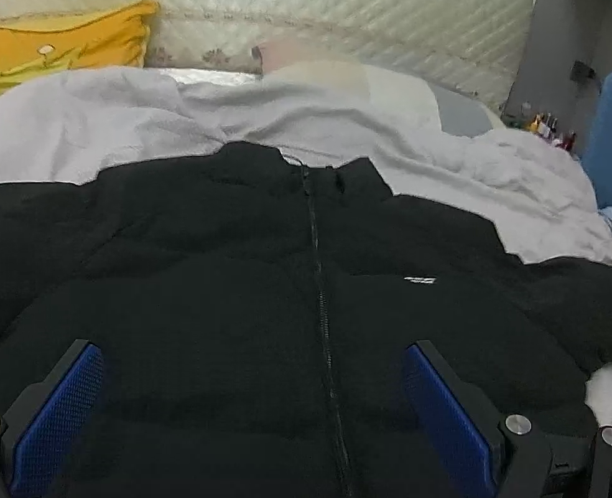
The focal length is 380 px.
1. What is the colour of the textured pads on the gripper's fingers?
Dark blue
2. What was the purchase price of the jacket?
The price of the jacket cannot be determined from the photo.
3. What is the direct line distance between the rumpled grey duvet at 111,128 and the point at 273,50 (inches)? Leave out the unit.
22.2
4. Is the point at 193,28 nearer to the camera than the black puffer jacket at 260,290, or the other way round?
black puffer jacket at 260,290
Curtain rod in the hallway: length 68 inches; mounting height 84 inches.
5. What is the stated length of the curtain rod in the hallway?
The stated length of the curtain rod is 68 inches.
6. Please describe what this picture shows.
A dark puffer jacket with a front zip lies spread out on a bed with pale rumpled bedding, with two gripper fingers visible in the foreground.
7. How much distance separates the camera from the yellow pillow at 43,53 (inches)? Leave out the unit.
27.2
